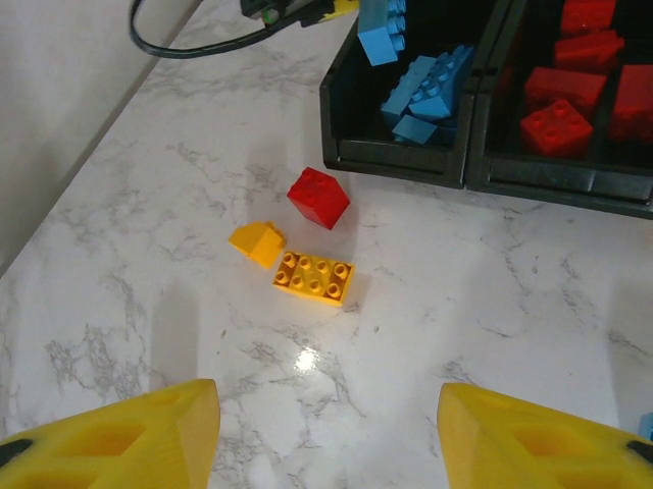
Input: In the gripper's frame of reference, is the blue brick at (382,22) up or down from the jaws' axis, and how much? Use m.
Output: 0.096m up.
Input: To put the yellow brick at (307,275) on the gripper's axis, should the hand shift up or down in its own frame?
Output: Down.
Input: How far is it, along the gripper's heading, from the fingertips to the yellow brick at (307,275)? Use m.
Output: 0.208m.
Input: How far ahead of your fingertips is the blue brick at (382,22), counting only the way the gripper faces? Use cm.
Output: 22.2cm.
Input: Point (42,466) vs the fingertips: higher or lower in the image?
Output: Lower.
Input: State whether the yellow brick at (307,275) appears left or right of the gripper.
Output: Left.
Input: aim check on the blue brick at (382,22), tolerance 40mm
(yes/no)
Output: No.
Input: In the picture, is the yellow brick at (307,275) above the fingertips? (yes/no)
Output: Yes.
